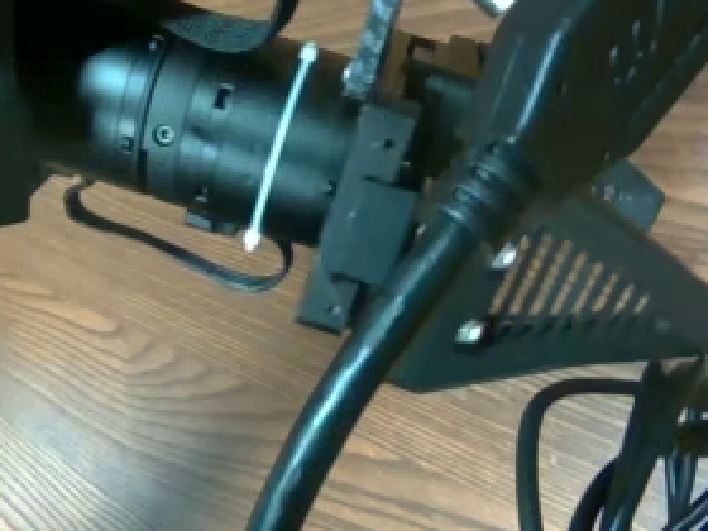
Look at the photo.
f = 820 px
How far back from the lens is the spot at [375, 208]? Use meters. 0.206 m.
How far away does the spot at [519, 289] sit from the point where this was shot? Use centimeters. I'd say 20.6 cm.
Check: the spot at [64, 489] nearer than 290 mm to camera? no
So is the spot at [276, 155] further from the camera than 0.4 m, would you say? no
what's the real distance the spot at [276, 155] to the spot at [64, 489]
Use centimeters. Estimated: 47.4 cm.
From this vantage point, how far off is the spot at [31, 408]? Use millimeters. Around 640 mm.
